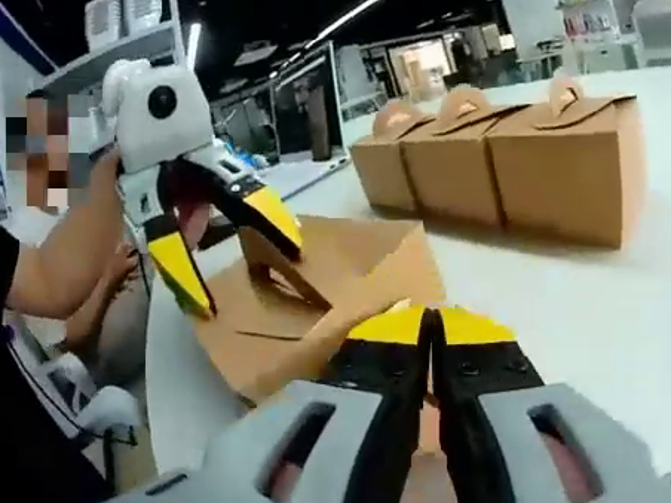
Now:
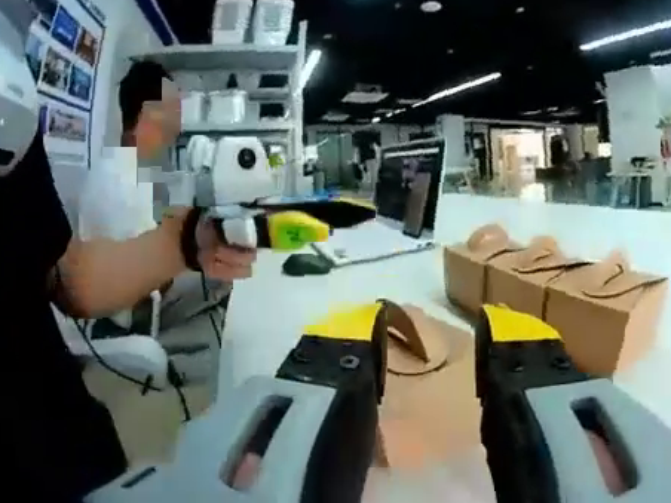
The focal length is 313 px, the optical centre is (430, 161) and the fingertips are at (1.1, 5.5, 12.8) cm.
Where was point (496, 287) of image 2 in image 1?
[420, 165]
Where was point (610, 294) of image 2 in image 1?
[574, 121]
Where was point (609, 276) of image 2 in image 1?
[563, 105]
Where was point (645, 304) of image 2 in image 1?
[627, 121]
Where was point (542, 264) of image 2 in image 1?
[468, 119]
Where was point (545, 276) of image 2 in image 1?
[477, 129]
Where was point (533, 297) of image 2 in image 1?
[470, 154]
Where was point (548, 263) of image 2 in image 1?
[475, 116]
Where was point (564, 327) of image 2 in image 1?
[527, 183]
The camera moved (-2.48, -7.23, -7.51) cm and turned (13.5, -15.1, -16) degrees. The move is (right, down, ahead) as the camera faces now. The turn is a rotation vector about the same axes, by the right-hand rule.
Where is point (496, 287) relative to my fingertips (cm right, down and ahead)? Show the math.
Match in image 1: (420, 165)
Lens distortion: too large to triangulate
Depth by eye: about 34.3 cm
Right of the camera: about 7.8 cm
Down from the camera: about 14.9 cm
Offset = (right, down, depth) - fingertips = (7.8, 14.9, 34.3) - (1.1, 5.5, 12.8) = (6.7, 9.4, 21.5) cm
Between the fingers? no
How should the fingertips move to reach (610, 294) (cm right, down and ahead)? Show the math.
Match in image 1: (574, 121)
Lens distortion: too large to triangulate
Depth by eye: about 22.6 cm
Right of the camera: about 16.0 cm
Down from the camera: about 11.9 cm
Offset = (right, down, depth) - fingertips = (16.0, 11.9, 22.6) - (1.1, 5.5, 12.8) = (14.9, 6.4, 9.8) cm
Between the fingers? no
